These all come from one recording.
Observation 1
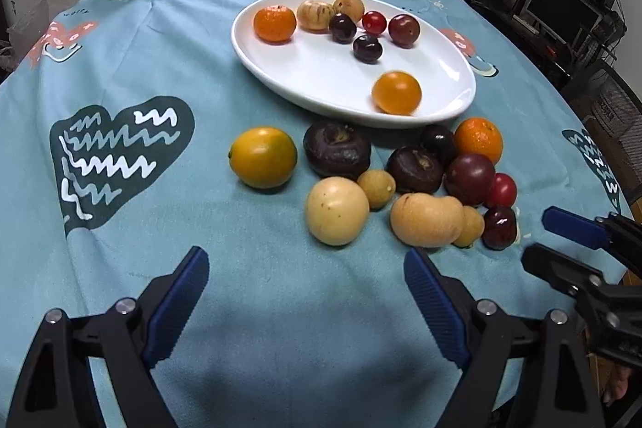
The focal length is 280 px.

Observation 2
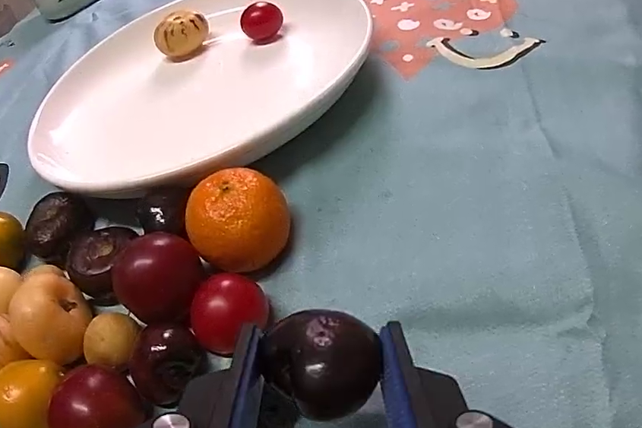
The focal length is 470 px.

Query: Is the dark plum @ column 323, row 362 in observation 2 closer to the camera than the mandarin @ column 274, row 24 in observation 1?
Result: Yes.
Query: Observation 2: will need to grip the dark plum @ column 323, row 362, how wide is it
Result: 3.0 cm.
